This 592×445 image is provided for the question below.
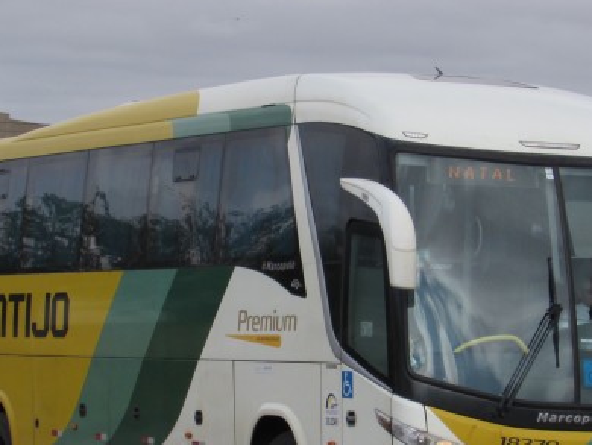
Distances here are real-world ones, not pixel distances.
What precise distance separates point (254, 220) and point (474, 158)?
85.3 inches

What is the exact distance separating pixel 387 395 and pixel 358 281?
909 mm

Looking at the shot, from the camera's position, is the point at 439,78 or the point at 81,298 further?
the point at 81,298

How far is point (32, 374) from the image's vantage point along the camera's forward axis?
19378 mm

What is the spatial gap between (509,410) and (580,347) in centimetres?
73

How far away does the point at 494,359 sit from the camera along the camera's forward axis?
1322 centimetres

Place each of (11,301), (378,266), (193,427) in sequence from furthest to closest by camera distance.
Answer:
(11,301)
(193,427)
(378,266)

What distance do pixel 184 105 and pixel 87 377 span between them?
2.88m

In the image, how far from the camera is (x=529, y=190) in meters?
13.8

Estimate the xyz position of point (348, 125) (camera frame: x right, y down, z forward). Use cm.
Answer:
(38, -70, 1414)

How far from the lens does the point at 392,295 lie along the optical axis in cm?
1329

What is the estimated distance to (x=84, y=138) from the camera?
1889 centimetres

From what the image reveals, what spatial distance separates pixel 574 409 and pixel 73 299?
6539 millimetres

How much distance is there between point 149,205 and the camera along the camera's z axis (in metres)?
17.1

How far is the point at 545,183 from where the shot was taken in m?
13.9

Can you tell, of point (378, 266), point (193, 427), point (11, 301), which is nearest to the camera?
point (378, 266)

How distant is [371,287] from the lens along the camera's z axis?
13.6 meters

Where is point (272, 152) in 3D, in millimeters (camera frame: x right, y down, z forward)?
(-182, -540, 15141)

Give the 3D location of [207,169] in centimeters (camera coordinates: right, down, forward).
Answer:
(-73, -44, 1619)

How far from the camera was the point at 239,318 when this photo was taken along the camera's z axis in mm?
15369

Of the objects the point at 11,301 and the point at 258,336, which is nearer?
the point at 258,336

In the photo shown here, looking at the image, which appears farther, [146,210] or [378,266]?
[146,210]

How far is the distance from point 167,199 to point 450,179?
377 centimetres
